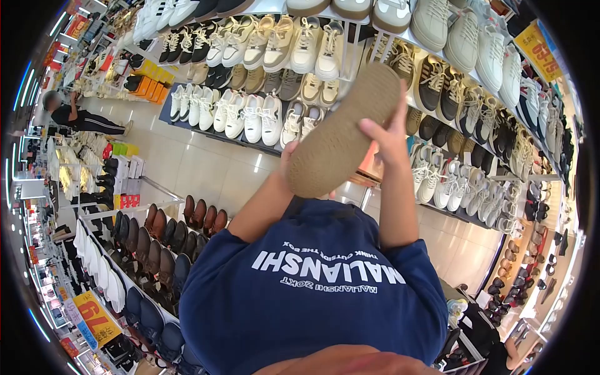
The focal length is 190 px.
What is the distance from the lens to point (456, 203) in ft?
2.731

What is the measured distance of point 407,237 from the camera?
0.360 meters

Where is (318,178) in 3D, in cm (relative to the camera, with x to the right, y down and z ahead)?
(3.5, -1.2, 32.4)

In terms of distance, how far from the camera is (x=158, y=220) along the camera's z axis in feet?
3.613

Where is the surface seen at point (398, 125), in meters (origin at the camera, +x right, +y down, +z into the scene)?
(0.173, -0.104, 0.285)

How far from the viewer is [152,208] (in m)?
1.105

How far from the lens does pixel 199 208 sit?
154.7 cm

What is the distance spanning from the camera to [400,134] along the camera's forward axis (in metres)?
0.289

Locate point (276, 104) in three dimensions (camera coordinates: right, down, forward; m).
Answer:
(-0.110, -0.429, 0.949)

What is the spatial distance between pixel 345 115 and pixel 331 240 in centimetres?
21.5

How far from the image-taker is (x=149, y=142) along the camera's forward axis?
2241 millimetres

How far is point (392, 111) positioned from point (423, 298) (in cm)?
30.3

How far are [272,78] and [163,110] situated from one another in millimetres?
915

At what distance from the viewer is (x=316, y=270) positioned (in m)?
0.254

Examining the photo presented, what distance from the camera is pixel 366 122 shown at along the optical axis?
0.271 metres

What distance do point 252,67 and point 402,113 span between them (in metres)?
0.663
